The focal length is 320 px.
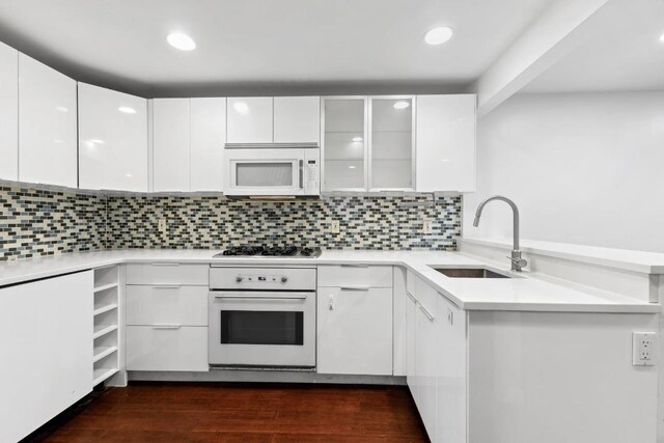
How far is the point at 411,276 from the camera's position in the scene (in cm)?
207

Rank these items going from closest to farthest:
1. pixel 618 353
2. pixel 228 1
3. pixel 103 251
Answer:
pixel 618 353 < pixel 228 1 < pixel 103 251

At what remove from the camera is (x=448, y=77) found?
255 centimetres

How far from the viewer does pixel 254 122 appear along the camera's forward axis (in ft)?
8.43

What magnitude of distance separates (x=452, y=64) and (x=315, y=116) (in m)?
1.07

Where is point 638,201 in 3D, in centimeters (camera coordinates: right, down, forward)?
(266, -17, 281)

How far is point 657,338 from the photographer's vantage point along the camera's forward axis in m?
1.06

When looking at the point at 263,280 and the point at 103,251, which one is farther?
the point at 103,251

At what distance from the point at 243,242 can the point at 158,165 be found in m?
0.93

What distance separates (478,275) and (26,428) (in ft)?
8.61

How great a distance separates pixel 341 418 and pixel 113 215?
8.47 feet

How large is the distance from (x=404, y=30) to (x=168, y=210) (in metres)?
2.39

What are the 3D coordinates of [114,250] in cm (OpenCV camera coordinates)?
(-190, 25, 283)

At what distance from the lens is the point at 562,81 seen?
262cm

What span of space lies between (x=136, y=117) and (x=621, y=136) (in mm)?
4080

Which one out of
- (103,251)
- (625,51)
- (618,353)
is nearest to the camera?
(618,353)

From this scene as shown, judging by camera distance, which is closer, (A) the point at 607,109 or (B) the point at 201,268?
(B) the point at 201,268

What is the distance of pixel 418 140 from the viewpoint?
255 centimetres

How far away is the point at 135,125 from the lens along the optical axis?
8.28 feet

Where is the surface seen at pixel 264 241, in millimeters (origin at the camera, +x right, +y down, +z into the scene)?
(-608, 176, 2895)

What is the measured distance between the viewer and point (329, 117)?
259 centimetres

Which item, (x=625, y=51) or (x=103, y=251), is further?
(x=103, y=251)

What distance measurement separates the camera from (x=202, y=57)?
222 cm
